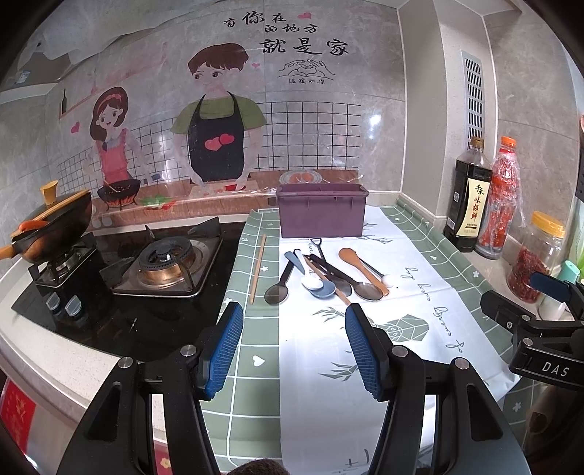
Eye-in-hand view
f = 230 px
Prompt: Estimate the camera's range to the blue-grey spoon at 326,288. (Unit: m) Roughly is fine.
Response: 0.34

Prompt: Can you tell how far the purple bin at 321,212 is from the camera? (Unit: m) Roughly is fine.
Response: 0.47

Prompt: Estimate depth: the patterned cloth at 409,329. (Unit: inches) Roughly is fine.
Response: 10

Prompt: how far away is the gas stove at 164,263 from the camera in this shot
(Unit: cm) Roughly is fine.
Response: 35

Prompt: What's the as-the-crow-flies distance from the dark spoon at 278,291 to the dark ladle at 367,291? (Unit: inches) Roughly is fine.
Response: 5

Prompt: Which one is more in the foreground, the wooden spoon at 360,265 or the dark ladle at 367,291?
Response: dark ladle

